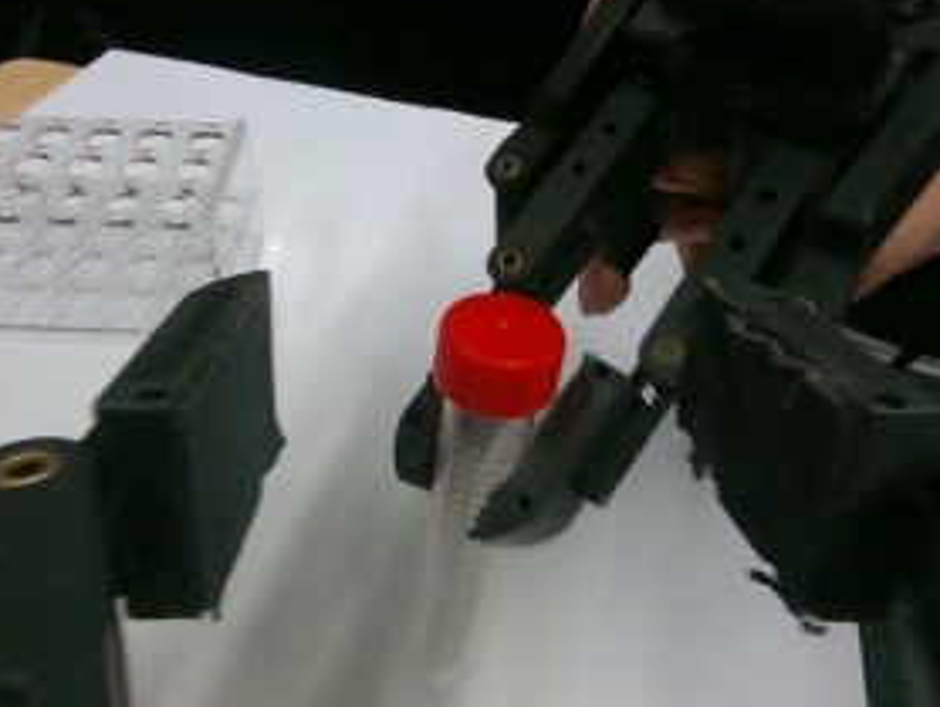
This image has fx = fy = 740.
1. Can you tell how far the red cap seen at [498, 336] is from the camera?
around 119 mm
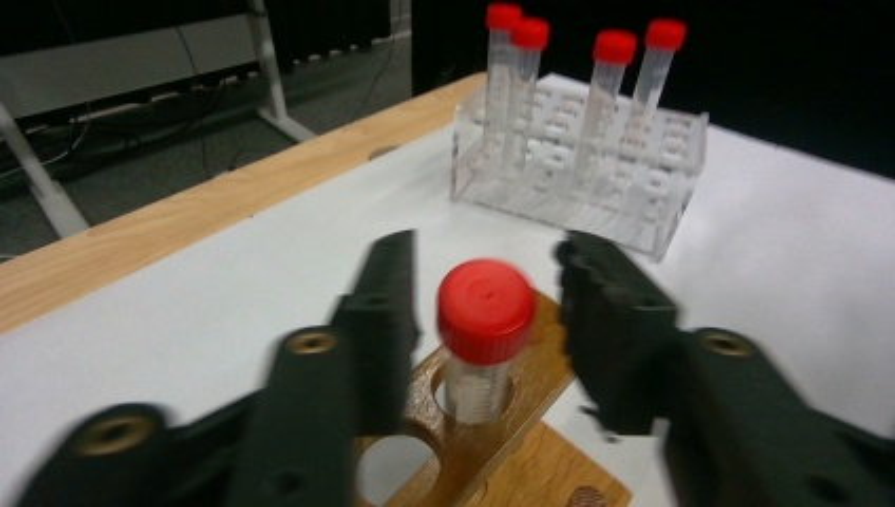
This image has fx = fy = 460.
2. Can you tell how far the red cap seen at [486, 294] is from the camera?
around 83 mm
